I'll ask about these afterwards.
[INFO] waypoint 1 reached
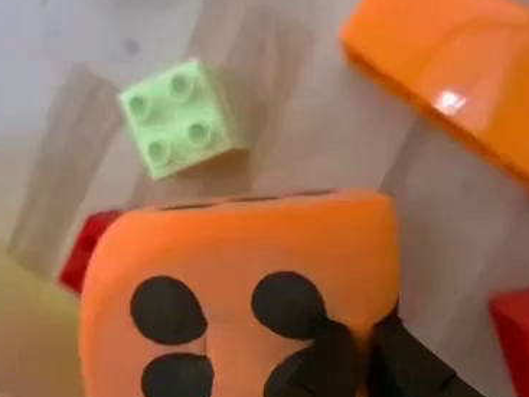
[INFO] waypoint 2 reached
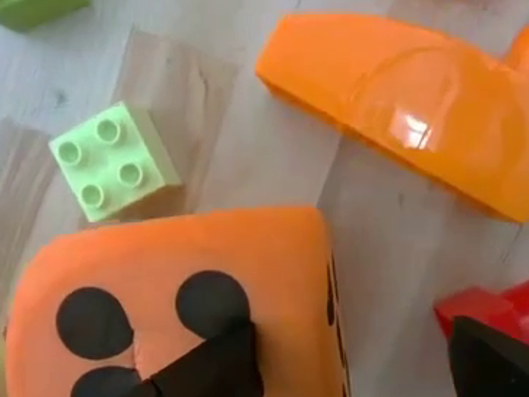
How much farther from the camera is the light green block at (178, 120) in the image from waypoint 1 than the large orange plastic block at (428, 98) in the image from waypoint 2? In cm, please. 2.2 centimetres
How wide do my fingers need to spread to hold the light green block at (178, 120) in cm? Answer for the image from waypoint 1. 3.5 centimetres
